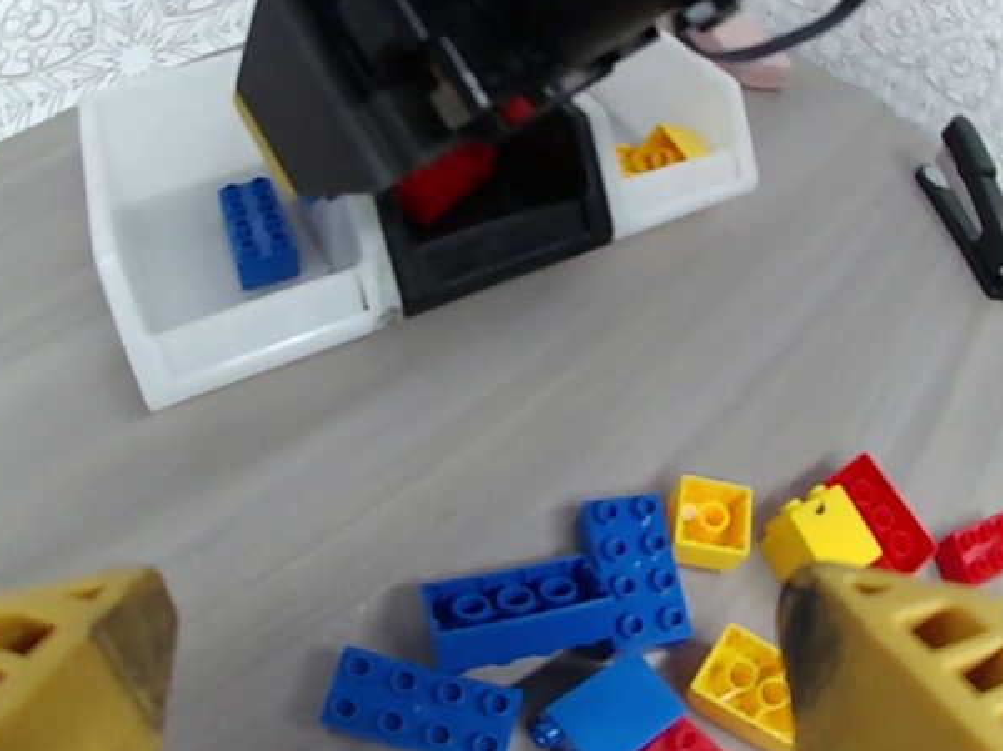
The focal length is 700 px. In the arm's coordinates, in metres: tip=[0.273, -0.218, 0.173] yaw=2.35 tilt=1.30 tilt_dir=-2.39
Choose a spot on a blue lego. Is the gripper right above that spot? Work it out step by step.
Blue lego: pixel (390, 701)
Where the gripper would land: (433, 745)
Offset right in the picture ≈ -0.015 m
Offset up in the picture ≈ 0.016 m
Picture right, in the arm's axes = (cos(yaw), sin(yaw)) = (cos(2.35), sin(2.35)) = (-0.703, 0.711)
Picture up, in the arm's axes = (-sin(yaw), cos(yaw)) = (-0.711, -0.703)
Move = offset right × picture right + offset up × picture up = -0.015 × (-0.703, 0.711) + 0.016 × (-0.711, -0.703) = (-0.001, -0.022) m
New position = tip + move = (0.273, -0.218) + (-0.001, -0.022) = (0.272, -0.240) m
Distance to move = √((-0.001)² + (-0.022)²) = 0.022 m
Lined up (within 0.02 m)? 0.022 ≥ 0.02, so no
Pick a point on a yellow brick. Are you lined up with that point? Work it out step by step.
Yellow brick: pixel (815, 530)
Where the gripper would land: (433, 745)
Offset right in the picture ≈ 0.151 m
Offset up in the picture ≈ 0.072 m
Picture right, in the arm's axes = (cos(yaw), sin(yaw)) = (cos(2.35), sin(2.35)) = (-0.703, 0.711)
Picture up, in the arm's axes = (-sin(yaw), cos(yaw)) = (-0.711, -0.703)
Move = offset right × picture right + offset up × picture up = 0.151 × (-0.703, 0.711) + 0.072 × (-0.711, -0.703) = (-0.157, 0.057) m
New position = tip + move = (0.273, -0.218) + (-0.157, 0.057) = (0.116, -0.161) m
Distance to move = √((-0.157)² + 0.057²) = 0.167 m
Lined up (within 0.02 m)? 0.167 ≥ 0.02, so no
